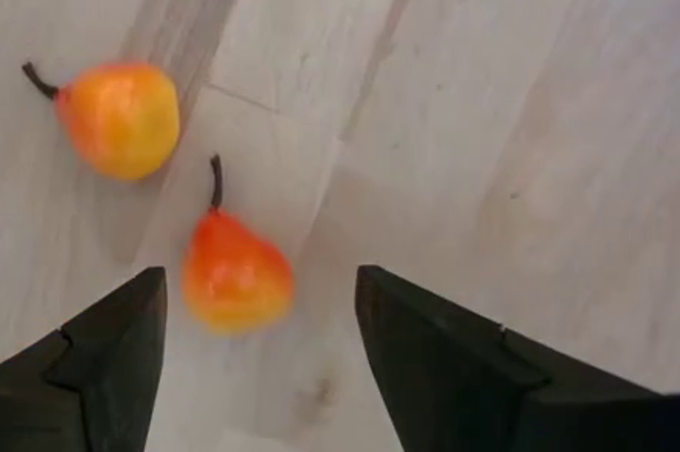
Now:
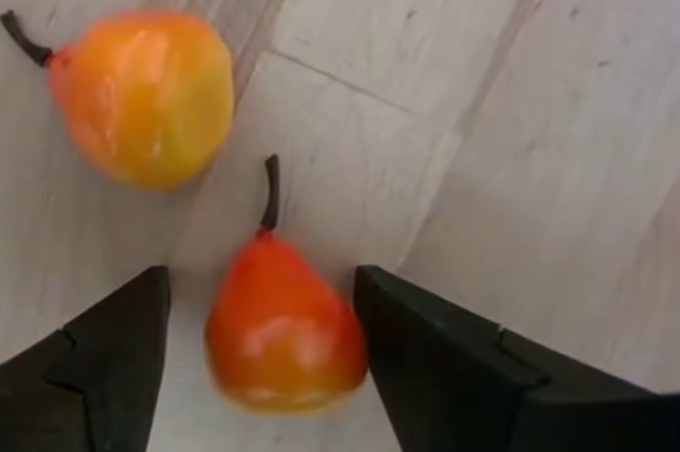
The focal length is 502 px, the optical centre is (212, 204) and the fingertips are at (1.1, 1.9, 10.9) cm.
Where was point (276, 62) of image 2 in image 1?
[212, 92]
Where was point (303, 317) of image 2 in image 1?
[248, 265]
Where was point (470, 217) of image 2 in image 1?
[355, 198]
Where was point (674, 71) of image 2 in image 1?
[488, 90]
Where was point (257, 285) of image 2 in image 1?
[213, 245]
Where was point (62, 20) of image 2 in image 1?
[64, 67]
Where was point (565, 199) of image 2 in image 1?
[423, 183]
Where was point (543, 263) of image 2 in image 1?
[411, 230]
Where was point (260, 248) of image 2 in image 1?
[213, 219]
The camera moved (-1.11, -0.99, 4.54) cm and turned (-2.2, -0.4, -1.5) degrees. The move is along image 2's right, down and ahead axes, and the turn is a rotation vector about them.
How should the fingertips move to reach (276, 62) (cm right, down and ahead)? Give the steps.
Same point in image 1: (212, 92)
Lens distortion: small
Corrected for the turn = (212, 92) rotated by (2.2, 0.4, 1.5) degrees = (219, 72)
Disparity in x = 219 - 276 = -57 px
Pixels from centre = 219 - 212 = 7 px
Depth = (focal length · move right - pixels from centre · move ahead) / disparity = (502 · (-1.11) - 7 · 4.54) / (-57) = (-557.22 - 31.78) / (-57) = -589 / (-57) = 10.3 cm
Right of the camera = (x - centre x) · depth / focal length = (276 - 212) · 10.3 / 502 = 1.3 cm
Down from the camera = (y - centre y) · depth / focal length = (62 - 204) · 10.3 / 502 = -2.9 cm
Offset = (right, down, depth) - fingertips = (1.3, -2.9, 10.3) - (1.1, 1.9, 10.9) = (0.2, -4.8, -0.6) cm
Between the fingers? no
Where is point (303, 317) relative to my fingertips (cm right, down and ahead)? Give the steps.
Same point in image 1: (248, 265)
Lens distortion: small
Corrected for the turn = (248, 265) rotated by (2.2, 0.4, 1.5) degrees = (250, 247)
Disparity in y = 247 - 317 = -70 px
Pixels from centre = 247 - 204 = 43 px
Depth = (focal length · move down - pixels from centre · move ahead) / disparity = (502 · (-0.99) - 43 · 4.54) / (-70) = (-496.98 - 195.22) / (-70) = -692.2 / (-70) = 9.9 cm
Right of the camera = (x - centre x) · depth / focal length = (303 - 212) · 9.9 / 502 = 1.8 cm
Down from the camera = (y - centre y) · depth / focal length = (317 - 204) · 9.9 / 502 = 2.2 cm
Offset = (right, down, depth) - fingertips = (1.8, 2.2, 9.9) - (1.1, 1.9, 10.9) = (0.7, 0.3, -1.0) cm
Between the fingers? yes
